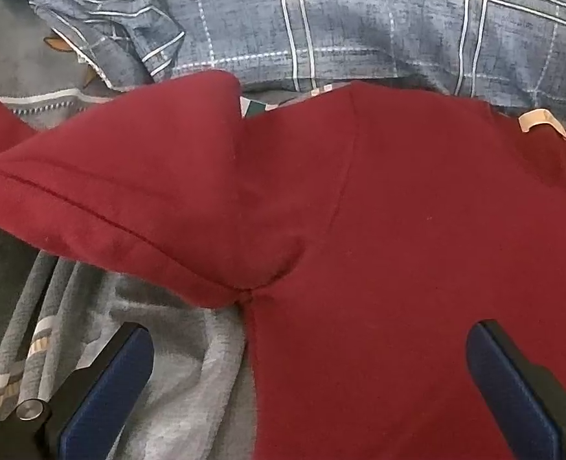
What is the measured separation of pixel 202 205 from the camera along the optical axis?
7.44 inches

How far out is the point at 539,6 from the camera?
25.3 cm

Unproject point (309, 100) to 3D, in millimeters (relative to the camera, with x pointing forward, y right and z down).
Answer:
(286, 19, -93)

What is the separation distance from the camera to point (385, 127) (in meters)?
0.265

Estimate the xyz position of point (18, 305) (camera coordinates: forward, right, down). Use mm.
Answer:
(185, -143, 43)

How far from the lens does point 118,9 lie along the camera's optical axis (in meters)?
0.296

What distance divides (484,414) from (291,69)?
29.5cm

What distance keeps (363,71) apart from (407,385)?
25.5 cm

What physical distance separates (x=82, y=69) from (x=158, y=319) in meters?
0.216

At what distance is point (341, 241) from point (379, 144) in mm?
80

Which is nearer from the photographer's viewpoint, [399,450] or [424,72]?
[399,450]

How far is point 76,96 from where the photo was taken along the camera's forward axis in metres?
0.270

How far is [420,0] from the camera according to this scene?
0.899 ft

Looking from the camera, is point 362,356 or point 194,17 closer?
point 362,356

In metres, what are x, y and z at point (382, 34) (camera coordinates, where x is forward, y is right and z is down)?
(0.297, 0.078, -0.156)

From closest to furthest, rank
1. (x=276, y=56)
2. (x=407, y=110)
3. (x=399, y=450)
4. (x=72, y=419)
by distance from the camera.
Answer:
(x=72, y=419) → (x=399, y=450) → (x=407, y=110) → (x=276, y=56)

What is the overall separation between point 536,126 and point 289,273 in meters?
0.236

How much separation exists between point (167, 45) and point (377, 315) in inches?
11.32

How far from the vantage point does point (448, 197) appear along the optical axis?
229 millimetres

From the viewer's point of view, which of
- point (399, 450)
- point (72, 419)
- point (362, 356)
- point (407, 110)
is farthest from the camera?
point (407, 110)

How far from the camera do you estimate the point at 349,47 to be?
312 mm

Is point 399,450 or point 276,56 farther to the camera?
point 276,56

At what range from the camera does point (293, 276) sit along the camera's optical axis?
0.203m
